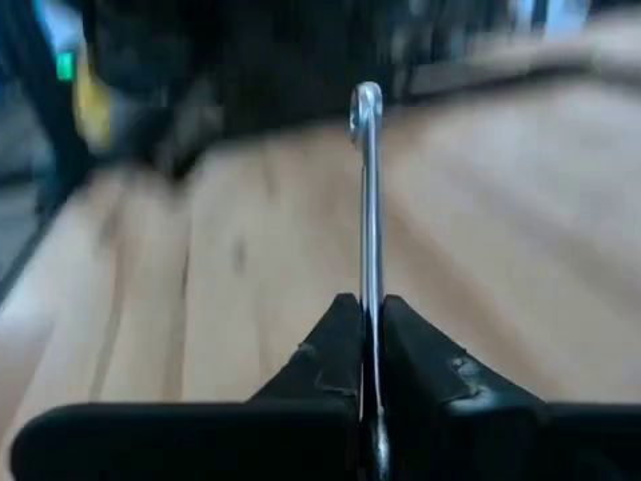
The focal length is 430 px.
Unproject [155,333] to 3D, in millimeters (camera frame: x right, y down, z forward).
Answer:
(-99, 56, 259)

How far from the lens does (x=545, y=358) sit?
0.665 feet

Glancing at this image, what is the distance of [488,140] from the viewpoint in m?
0.429

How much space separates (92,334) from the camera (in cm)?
26.7

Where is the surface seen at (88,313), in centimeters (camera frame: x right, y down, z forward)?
(-15.3, 4.8, 28.6)

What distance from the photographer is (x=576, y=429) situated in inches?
1.32

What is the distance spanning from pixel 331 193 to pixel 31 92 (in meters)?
0.379

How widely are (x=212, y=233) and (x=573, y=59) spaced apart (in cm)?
61.0

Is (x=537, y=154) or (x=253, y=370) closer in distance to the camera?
(x=253, y=370)

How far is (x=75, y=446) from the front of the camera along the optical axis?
3.5 cm

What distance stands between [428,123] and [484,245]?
25.0cm

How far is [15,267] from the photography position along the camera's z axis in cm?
35.3

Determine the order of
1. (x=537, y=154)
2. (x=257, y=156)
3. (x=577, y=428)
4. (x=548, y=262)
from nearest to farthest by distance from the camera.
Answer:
(x=577, y=428)
(x=548, y=262)
(x=537, y=154)
(x=257, y=156)

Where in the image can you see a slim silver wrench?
[366, 213]

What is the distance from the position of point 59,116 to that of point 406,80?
0.454 meters

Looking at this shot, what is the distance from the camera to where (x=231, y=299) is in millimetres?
275

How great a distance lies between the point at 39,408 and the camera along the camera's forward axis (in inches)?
8.82

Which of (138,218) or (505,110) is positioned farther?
(505,110)
